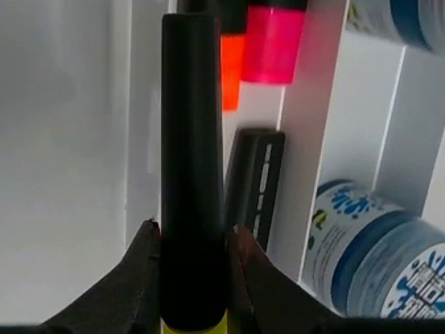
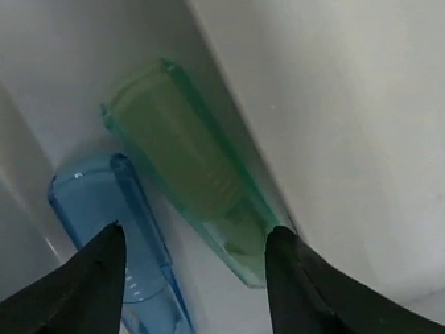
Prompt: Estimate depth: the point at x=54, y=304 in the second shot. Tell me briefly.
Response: Around 8.8 cm.

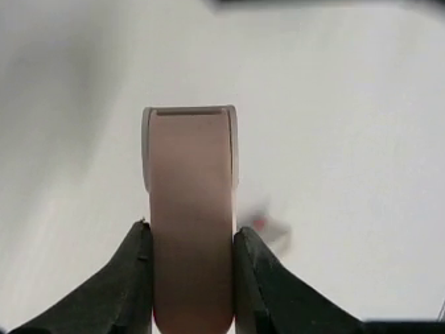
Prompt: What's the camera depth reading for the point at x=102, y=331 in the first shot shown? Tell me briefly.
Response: Roughly 7.6 cm.

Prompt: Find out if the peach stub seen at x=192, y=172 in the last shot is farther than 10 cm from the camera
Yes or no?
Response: Yes

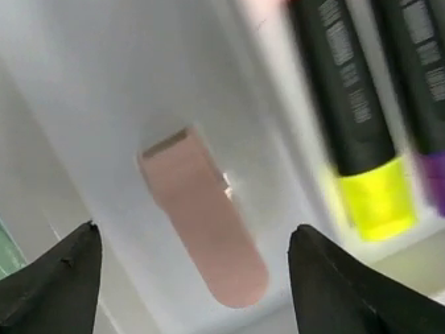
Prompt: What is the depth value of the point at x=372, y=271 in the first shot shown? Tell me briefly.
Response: 24.3 cm.

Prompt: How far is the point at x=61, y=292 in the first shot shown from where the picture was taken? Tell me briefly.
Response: It's about 22.8 cm away.

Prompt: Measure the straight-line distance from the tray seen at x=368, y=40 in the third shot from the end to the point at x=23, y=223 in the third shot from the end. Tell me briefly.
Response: About 12.2 cm, straight-line.

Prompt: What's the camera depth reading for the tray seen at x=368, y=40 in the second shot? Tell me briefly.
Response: Around 15.5 cm.

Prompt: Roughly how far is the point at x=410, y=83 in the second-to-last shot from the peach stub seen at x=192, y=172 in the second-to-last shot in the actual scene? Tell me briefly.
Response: It comes to 32.1 cm.

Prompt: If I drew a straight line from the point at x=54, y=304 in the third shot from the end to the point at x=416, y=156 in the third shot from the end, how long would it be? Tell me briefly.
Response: Around 12.8 cm, point to point.

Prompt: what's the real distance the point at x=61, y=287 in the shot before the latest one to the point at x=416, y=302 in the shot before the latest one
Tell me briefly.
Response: Just about 35.9 cm.

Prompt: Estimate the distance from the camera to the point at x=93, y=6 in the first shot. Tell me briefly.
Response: Depth: 18.9 cm.

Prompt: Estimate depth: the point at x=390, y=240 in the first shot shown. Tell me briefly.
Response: 24.6 cm, roughly.

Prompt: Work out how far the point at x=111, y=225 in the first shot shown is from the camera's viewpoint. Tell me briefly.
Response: I'd estimate 22.9 cm.

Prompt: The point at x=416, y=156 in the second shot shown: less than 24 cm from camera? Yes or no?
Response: Yes

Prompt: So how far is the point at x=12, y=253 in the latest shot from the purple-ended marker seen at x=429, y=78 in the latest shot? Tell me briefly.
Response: ~17.5 cm

